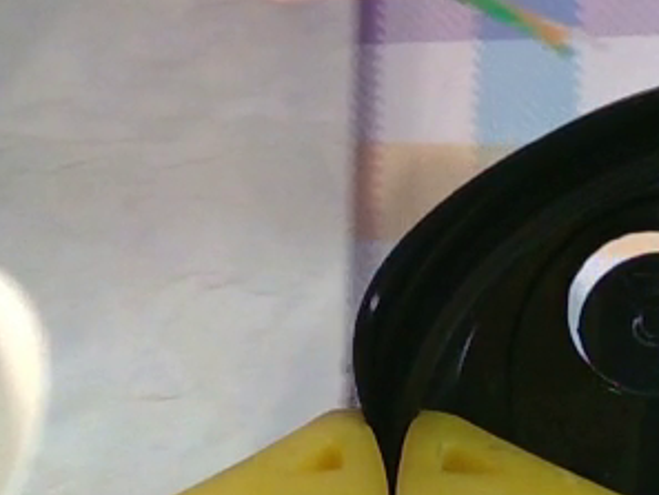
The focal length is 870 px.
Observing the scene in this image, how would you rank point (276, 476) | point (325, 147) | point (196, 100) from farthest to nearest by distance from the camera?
point (325, 147)
point (196, 100)
point (276, 476)

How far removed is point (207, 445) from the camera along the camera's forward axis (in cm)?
55.5

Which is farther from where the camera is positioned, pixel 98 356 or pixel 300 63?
pixel 300 63

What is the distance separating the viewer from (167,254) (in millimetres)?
501

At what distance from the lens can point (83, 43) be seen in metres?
0.427

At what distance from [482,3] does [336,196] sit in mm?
247

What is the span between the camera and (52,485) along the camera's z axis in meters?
0.440

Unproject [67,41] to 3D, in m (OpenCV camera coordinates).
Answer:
(-0.126, -0.100, 0.418)

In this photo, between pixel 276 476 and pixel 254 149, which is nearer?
pixel 276 476

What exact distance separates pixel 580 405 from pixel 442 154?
2.188 feet

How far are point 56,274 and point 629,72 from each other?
0.470 m

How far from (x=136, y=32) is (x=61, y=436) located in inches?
8.11

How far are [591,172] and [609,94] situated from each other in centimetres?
64.3

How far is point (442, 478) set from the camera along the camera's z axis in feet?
0.255

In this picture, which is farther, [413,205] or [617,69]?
[413,205]

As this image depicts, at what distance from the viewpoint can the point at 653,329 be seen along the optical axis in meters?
0.092

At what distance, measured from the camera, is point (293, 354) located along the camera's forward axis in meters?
0.640

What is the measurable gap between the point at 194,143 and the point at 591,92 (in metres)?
0.347

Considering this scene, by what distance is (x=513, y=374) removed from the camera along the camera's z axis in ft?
0.318

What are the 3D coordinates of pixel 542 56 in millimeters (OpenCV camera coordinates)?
(178, -159, 705)

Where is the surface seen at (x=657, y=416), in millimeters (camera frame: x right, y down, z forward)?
(36, 18, 96)

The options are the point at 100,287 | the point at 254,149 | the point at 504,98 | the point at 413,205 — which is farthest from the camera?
the point at 413,205

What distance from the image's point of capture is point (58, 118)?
0.418 metres
